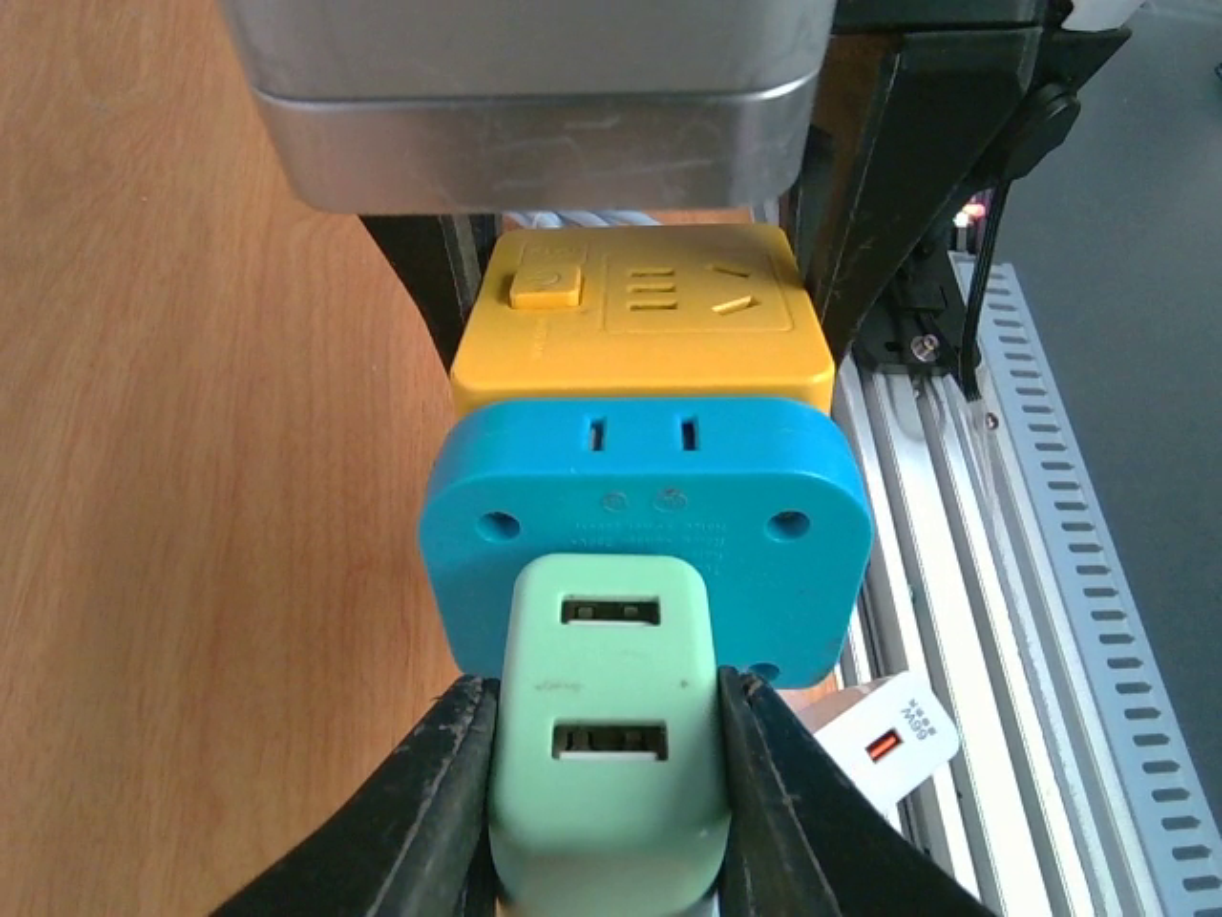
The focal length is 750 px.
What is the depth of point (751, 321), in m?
0.12
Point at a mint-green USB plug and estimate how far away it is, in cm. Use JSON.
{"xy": [608, 810], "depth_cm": 7.6}
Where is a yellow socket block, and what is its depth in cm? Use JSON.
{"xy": [625, 310], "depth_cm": 12.4}
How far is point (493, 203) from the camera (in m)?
0.08
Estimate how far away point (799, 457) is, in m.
0.10
